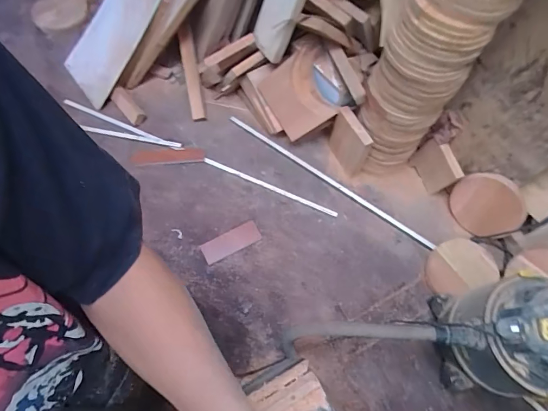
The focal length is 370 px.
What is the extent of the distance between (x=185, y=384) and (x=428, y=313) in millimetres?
1150

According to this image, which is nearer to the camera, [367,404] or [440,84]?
[440,84]

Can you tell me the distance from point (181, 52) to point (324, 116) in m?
0.745

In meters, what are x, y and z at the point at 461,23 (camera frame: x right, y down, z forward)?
(0.446, -0.434, 0.890)

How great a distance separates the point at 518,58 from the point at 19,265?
143.5 cm

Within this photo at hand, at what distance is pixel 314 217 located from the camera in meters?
1.410

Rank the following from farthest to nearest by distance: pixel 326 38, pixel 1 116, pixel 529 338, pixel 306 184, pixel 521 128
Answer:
pixel 306 184 > pixel 326 38 > pixel 521 128 > pixel 529 338 > pixel 1 116

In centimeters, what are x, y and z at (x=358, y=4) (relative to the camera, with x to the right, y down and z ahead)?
(32.1, -76.0, 141.6)

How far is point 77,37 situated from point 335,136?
1.600 m

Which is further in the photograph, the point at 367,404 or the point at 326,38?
the point at 326,38

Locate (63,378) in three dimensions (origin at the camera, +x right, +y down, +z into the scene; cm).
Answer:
(-21.7, 17.9, 38.6)

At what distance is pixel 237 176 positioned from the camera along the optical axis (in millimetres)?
1479

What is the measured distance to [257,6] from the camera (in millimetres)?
1274

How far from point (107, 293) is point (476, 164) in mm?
1357

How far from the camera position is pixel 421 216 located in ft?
4.782

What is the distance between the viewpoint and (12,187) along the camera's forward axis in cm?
22.2

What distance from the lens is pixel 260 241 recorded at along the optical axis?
1357 mm

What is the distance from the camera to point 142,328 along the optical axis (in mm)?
315

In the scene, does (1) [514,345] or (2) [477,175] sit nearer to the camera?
(1) [514,345]

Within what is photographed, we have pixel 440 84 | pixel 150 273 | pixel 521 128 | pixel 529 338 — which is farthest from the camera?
pixel 521 128

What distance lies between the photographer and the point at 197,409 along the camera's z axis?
0.324 metres

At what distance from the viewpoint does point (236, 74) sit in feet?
4.697

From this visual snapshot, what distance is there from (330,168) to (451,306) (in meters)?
0.650
